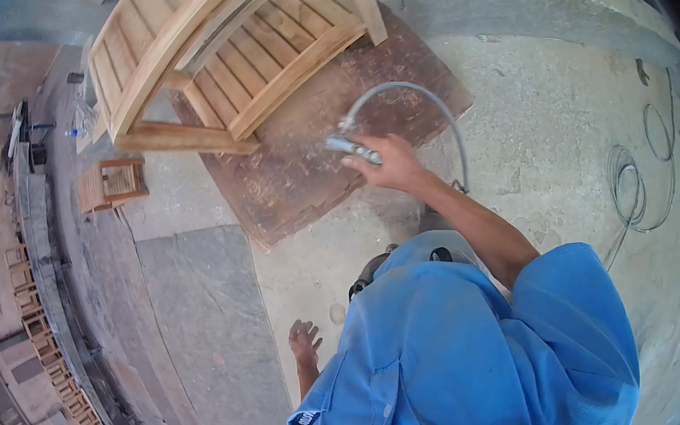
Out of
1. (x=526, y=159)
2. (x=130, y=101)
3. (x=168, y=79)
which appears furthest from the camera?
(x=526, y=159)

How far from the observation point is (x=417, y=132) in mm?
619

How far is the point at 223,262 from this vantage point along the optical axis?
1610 millimetres

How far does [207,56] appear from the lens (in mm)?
604

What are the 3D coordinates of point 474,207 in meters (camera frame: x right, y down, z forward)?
(0.194, -0.011, 0.363)

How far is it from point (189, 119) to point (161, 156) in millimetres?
1148

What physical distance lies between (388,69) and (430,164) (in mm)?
682

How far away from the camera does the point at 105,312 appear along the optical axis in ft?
7.576

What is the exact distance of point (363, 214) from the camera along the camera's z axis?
1340 mm

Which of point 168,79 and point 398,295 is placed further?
point 168,79

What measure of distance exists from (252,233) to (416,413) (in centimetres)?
70.4

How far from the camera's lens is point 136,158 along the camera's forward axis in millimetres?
1658

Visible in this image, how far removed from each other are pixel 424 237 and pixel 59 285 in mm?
4467

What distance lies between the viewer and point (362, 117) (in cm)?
65.3

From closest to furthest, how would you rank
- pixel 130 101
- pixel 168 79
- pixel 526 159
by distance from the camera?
pixel 130 101
pixel 168 79
pixel 526 159

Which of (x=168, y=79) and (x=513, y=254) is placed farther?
(x=168, y=79)

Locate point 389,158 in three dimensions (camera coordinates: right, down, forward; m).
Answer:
(0.072, -0.078, 0.392)

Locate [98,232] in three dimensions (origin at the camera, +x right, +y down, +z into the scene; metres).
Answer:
(-2.564, 0.134, 2.117)

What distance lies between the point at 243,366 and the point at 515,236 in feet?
6.508

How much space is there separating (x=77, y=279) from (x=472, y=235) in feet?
14.683

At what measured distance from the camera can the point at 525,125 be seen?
104.3 cm

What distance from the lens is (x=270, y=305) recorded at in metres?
1.559

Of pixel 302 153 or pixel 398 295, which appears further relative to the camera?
pixel 302 153
